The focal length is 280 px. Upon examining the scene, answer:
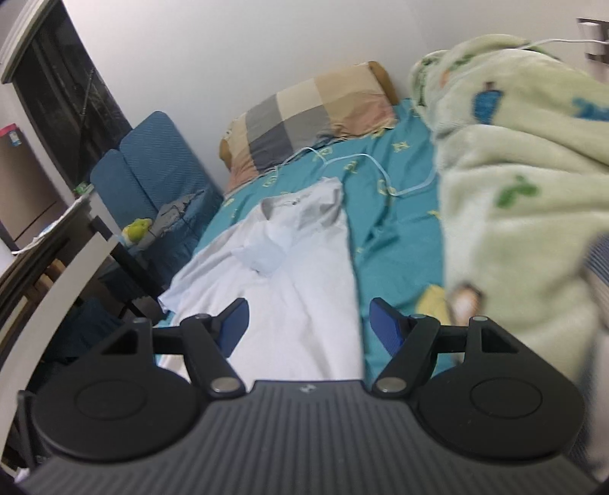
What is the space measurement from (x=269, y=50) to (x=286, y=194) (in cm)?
84.5

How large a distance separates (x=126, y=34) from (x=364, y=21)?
1.264 m

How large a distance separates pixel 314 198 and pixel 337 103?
0.584 m

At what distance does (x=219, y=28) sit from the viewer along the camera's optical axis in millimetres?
1035

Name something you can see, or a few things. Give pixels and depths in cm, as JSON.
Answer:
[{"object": "white shirt", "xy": [293, 266], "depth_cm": 46.4}, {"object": "bed", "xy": [384, 236], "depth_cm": 47.0}]

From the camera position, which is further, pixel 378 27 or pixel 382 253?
pixel 378 27

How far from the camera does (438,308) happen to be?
32.4 cm

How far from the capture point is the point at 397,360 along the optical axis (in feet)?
0.223

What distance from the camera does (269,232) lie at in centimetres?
57.7

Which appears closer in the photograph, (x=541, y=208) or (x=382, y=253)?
(x=541, y=208)

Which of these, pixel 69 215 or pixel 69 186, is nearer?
pixel 69 215

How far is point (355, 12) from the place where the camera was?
38.61 inches

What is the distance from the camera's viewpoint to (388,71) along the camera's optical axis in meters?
1.128

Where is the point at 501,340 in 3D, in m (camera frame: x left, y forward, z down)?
(-0.061, 0.070, 0.033)

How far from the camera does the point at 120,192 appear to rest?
139.9 centimetres

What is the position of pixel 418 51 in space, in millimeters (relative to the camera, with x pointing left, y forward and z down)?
(-527, 1064, -888)

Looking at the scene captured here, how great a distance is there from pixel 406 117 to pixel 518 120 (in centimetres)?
67.2

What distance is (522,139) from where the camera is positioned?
0.204m
